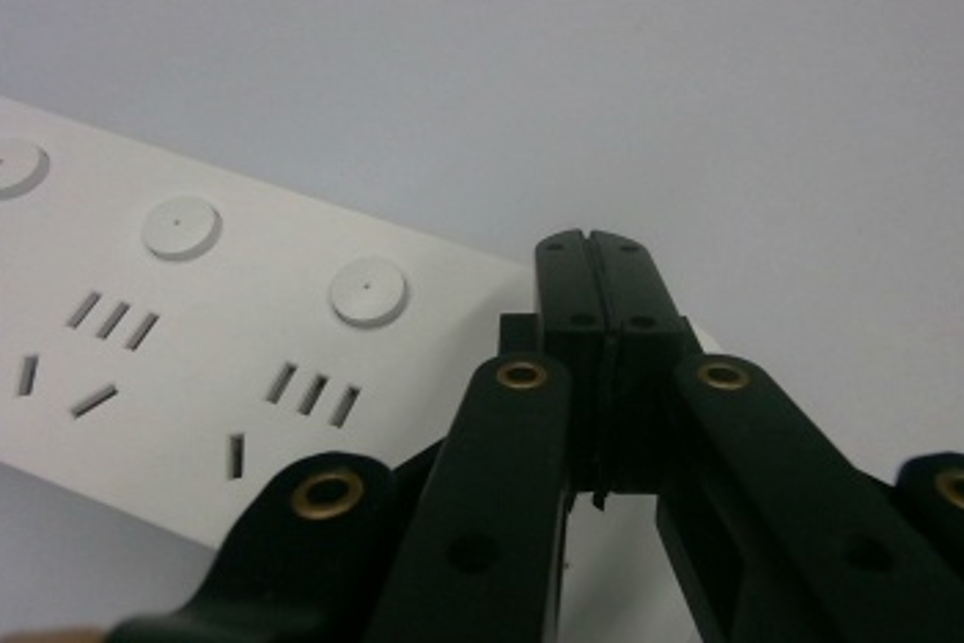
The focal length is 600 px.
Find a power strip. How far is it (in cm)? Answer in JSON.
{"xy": [221, 331], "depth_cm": 11.2}
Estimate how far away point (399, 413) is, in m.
0.106
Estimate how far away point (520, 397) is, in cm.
7.2
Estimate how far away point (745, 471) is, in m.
0.061
